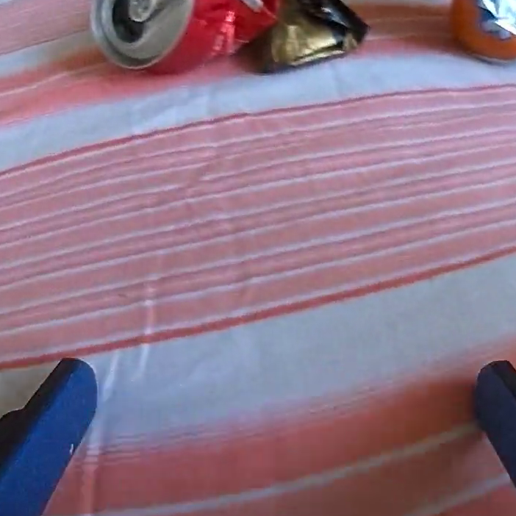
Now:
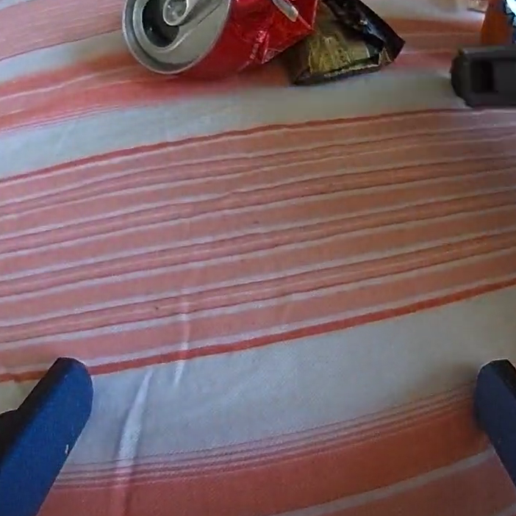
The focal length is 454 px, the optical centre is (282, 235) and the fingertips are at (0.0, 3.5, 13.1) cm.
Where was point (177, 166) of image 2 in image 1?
[145, 158]
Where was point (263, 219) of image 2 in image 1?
[227, 205]
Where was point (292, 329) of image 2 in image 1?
[252, 312]
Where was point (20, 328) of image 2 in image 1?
out of view
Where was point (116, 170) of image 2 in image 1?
[87, 164]
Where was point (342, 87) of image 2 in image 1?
[309, 74]
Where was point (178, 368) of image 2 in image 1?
[143, 351]
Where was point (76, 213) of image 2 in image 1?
[48, 207]
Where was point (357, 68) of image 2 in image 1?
[322, 55]
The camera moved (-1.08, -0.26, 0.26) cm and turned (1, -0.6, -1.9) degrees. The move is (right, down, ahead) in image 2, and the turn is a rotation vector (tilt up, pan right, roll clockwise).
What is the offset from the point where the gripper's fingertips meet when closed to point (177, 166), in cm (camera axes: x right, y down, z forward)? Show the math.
Same point in image 1: (145, 158)
Lens distortion: too large to triangulate
Depth: about 16.4 cm
Right of the camera: about -3.9 cm
Down from the camera: about -2.6 cm
Offset = (right, down, depth) - fingertips = (-3.9, -2.6, 16.4) - (0.0, 3.5, 13.1) = (-3.9, -6.1, 3.3) cm
Between the fingers? no
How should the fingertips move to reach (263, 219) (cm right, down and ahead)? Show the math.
Same point in image 1: (227, 205)
Lens distortion: small
Corrected for the turn = (227, 205) rotated by (-1, 0.6, 1.9) degrees = (233, 211)
Shift in x = 233 - 263 = -30 px
Pixels from centre = 233 - 282 = -49 px
Depth = (focal length * move right - pixels from centre * move ahead) / shift = (454 * (-1.08) - (-49) * 0.26) / (-30) = (-490.32 - (-12.74)) / (-30) = -477.58 / (-30) = 15.9 cm
Right of the camera = (x - centre x) * depth / focal length = (263 - 282) * 15.9 / 454 = -0.7 cm
Down from the camera = (y - centre y) * depth / focal length = (219 - 235) * 15.9 / 454 = -0.6 cm
Offset = (right, down, depth) - fingertips = (-0.7, -0.6, 15.9) - (0.0, 3.5, 13.1) = (-0.7, -4.1, 2.8) cm
Between the fingers? no
